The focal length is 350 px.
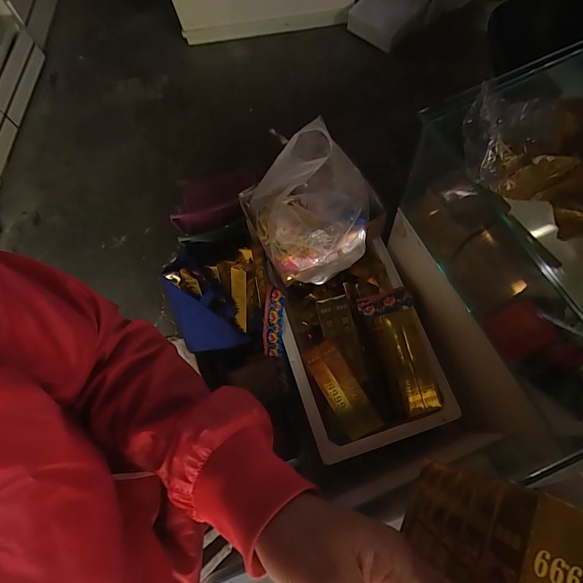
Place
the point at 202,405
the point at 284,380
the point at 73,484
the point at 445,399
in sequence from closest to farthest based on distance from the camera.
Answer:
the point at 73,484 → the point at 202,405 → the point at 445,399 → the point at 284,380

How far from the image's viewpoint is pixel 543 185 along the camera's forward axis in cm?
45.8

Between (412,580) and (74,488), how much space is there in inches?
7.34

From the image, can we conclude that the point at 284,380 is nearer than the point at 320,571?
No

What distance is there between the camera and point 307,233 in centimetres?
74.1

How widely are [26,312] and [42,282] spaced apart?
39 millimetres

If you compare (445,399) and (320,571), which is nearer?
(320,571)

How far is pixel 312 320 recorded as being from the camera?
1.01 meters

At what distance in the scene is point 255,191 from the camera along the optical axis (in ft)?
2.89

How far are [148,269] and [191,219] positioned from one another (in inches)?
22.82

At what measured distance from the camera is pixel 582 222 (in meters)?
0.44

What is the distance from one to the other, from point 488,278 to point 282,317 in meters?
0.47

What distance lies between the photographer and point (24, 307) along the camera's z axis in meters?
0.23

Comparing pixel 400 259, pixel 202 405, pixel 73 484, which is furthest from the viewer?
pixel 400 259

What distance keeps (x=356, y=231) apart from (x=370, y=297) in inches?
8.06

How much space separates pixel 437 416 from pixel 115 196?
1752 millimetres

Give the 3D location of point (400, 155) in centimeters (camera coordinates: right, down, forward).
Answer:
(51.4, -63.8, 164.8)

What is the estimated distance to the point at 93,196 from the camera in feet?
5.91

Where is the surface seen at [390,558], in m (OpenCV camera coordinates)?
(0.053, 0.143, 0.183)

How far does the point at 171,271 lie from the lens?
881 mm

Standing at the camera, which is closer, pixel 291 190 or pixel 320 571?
pixel 320 571

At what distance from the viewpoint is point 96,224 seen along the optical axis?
175.1 centimetres

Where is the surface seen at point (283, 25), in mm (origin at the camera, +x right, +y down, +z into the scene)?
(-34, -1232, 1666)
